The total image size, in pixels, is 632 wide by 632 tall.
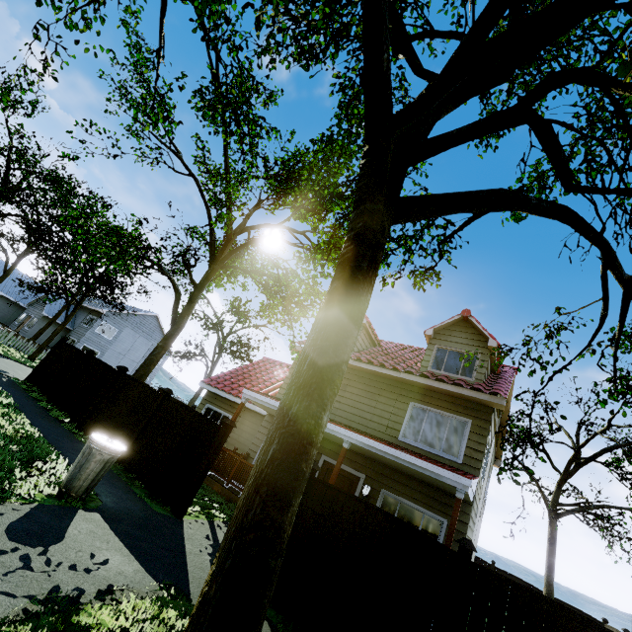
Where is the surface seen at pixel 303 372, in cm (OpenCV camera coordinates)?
(-13, 59, 329)

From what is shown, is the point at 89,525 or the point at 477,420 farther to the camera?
the point at 477,420

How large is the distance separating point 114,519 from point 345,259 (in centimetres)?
591

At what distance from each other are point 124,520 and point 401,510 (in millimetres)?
7530

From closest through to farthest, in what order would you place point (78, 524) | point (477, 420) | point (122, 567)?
point (122, 567)
point (78, 524)
point (477, 420)

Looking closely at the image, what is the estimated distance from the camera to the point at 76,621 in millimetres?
3086

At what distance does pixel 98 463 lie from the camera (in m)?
5.58

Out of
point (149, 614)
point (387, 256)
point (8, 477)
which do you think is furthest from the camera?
point (387, 256)

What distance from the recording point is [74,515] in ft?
16.2

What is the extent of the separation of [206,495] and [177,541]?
420 centimetres

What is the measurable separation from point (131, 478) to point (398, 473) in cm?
767

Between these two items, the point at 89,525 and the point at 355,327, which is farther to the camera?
the point at 89,525

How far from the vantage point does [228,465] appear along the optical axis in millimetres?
10773

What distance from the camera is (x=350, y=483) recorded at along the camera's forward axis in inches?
418

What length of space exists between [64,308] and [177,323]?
16981 mm

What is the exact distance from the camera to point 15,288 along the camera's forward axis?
126ft

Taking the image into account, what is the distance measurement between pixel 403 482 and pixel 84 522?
8336mm

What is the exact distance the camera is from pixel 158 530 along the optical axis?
5.87m

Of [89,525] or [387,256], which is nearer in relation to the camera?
[89,525]

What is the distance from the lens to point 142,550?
4.91m

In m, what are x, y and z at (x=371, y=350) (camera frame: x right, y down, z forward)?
(2.54, 1.55, 14.38)

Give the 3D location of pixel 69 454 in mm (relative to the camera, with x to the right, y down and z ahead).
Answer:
(-5781, 3255, 7414)

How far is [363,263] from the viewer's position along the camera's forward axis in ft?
11.4
